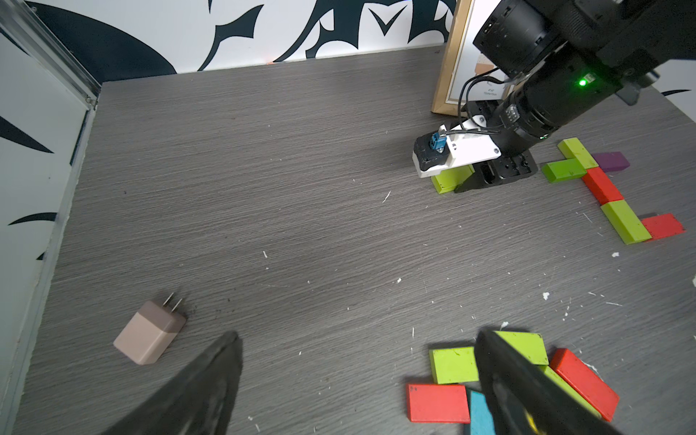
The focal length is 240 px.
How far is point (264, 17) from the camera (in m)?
0.441
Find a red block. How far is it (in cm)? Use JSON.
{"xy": [438, 404], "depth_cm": 24.2}
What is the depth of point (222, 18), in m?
0.425
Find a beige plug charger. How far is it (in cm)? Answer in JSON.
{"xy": [156, 323], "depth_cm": 25.0}
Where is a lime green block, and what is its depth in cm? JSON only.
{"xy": [627, 224], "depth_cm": 34.8}
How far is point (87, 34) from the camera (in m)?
0.397
